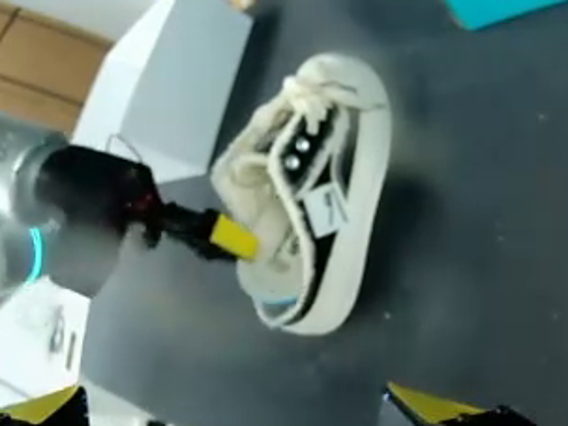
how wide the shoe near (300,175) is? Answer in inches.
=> 5.4 inches.
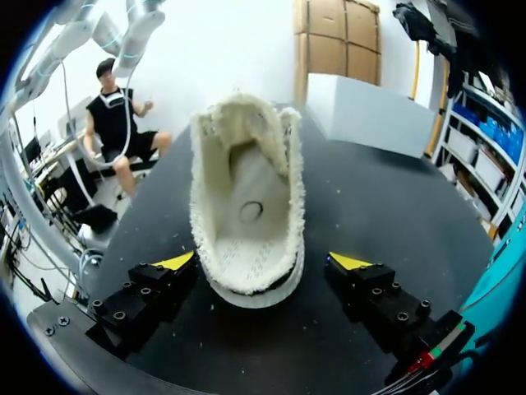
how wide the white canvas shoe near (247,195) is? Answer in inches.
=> 3.0 inches.
